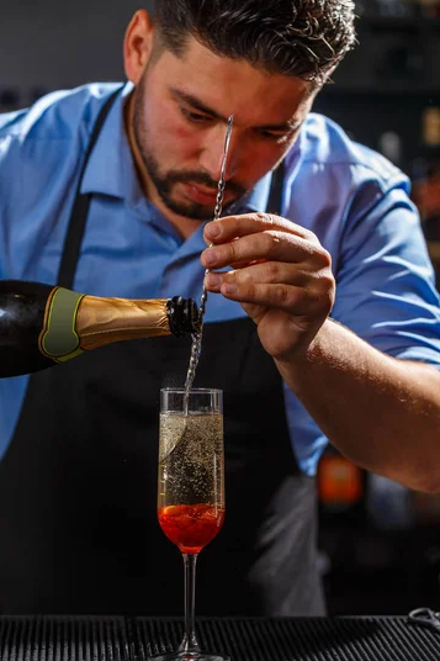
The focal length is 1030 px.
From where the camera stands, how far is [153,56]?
1.65m

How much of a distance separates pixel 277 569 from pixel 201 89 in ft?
2.81

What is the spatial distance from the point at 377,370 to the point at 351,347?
0.08 metres

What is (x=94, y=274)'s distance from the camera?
6.03 ft

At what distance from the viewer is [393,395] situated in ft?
5.38

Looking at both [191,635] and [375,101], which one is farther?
[375,101]

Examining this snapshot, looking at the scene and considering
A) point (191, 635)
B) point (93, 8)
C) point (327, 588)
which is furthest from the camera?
point (327, 588)

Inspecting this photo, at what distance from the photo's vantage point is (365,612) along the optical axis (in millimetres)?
3206

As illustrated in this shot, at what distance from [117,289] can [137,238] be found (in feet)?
0.32

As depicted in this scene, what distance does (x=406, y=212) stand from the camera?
1.91m

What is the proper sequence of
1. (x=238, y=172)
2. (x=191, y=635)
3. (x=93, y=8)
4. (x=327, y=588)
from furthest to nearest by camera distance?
(x=327, y=588), (x=93, y=8), (x=238, y=172), (x=191, y=635)

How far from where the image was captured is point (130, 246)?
1841 mm

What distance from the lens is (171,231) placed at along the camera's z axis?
1.85m

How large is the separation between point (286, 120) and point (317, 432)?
2.02 feet

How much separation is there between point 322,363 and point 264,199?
475 millimetres

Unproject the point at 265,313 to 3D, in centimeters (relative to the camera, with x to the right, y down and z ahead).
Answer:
(6, -2, 138)

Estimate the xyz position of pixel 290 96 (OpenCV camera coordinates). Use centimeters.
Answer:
(10, -35, 154)

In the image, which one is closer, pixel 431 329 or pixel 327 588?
pixel 431 329

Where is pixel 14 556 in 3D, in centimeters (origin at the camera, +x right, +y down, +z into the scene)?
(-37, 40, 183)

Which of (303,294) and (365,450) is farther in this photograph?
(365,450)

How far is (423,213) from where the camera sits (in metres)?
3.14

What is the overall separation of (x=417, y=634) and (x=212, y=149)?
75 centimetres

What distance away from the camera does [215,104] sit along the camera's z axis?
151 centimetres
